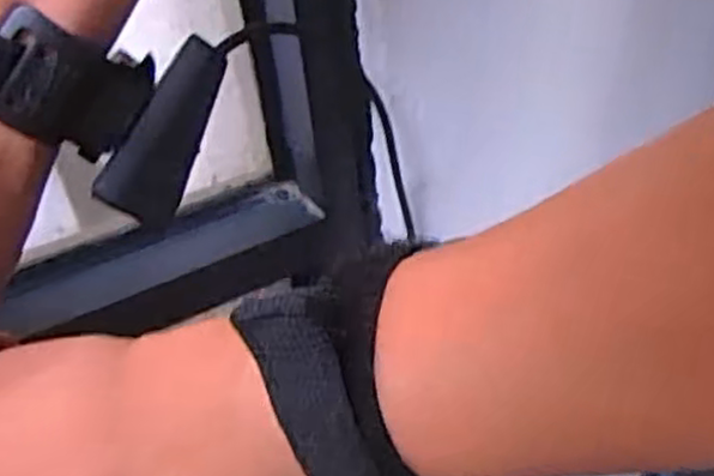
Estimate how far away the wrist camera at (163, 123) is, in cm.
30.0
